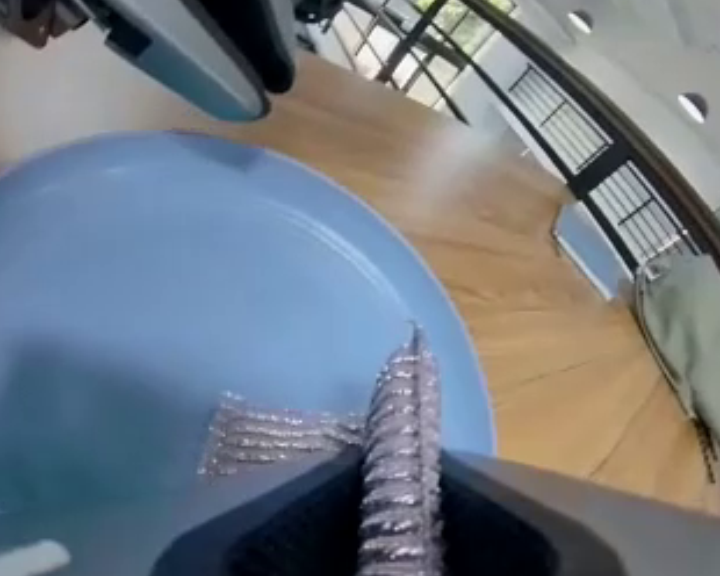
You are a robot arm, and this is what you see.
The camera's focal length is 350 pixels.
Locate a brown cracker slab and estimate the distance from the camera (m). I can't see the brown cracker slab here.
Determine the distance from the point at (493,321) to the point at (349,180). 0.165 m
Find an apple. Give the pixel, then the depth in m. There isn't an apple in this view.
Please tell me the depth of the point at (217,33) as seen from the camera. 0.121 m
